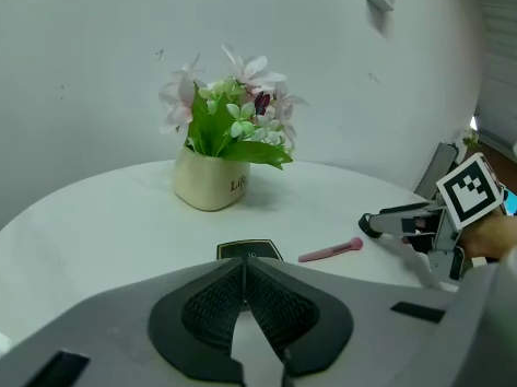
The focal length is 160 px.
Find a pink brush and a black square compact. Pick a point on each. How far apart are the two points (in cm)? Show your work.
Pink brush: at (329, 250), depth ~ 18.3 cm
Black square compact: at (249, 250), depth ~ 15.7 cm
Offset across the image ~ 10.5 cm
Depth offset = 18.3 - 15.7 = 2.6 cm
Total distance = sqrt(offset across the image**2 + depth offset**2) = sqrt(10.5**2 + 2.6**2) = 10.8 cm
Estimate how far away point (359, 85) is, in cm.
38.3
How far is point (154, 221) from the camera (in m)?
0.191
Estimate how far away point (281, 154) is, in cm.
18.2
